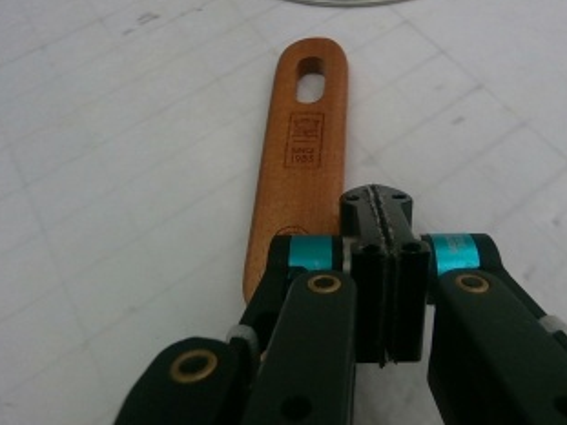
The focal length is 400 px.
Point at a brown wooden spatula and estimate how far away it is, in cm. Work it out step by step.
Location: (303, 148)
Edge pixels: (262, 166), (341, 179)
Span in the image = sqrt((341 - 262)^2 + (179 - 166)^2) = 80 px
Actual span ≈ 2.4 cm
Depth = focal length * actual span / span in the image = 400 * 2.4 / 80 = 12.0 cm
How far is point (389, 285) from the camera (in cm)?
7.5
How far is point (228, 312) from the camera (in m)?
0.106
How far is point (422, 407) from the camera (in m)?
0.093
